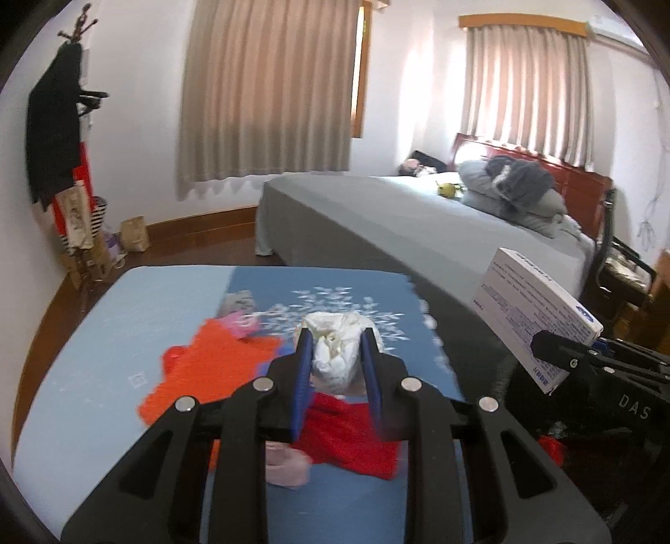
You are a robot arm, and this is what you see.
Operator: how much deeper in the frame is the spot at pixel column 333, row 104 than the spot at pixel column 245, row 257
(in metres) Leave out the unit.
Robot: 0.28
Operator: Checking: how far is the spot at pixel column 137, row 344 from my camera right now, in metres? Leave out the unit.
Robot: 0.27
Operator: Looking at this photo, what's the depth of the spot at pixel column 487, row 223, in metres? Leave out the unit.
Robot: 1.12
